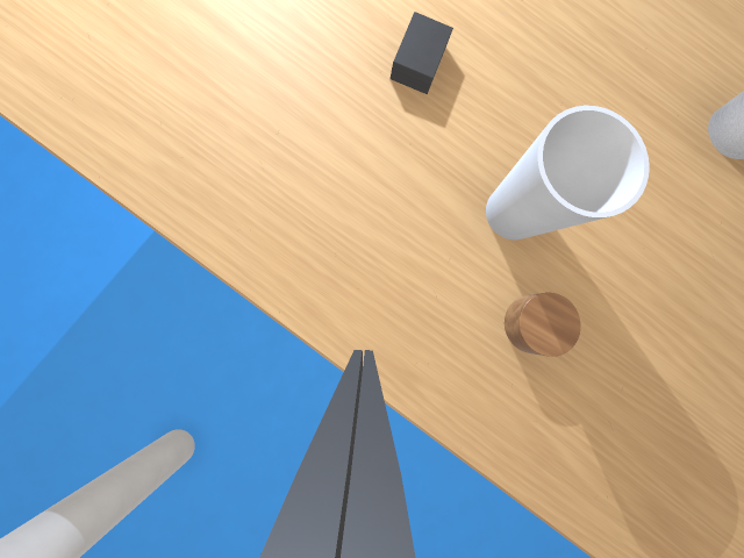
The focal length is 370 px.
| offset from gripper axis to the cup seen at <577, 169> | 0.138 meters right, 0.063 meters up |
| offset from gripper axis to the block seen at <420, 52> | 0.032 meters right, 0.142 meters up |
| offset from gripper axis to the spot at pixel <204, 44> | 0.142 meters left, 0.150 meters up |
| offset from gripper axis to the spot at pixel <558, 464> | 0.143 meters right, 0.149 meters down |
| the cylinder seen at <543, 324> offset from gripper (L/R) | 0.123 meters right |
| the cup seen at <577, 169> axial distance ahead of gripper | 0.142 meters |
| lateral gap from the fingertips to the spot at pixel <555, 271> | 0.146 meters right |
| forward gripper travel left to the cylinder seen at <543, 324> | 0.112 meters |
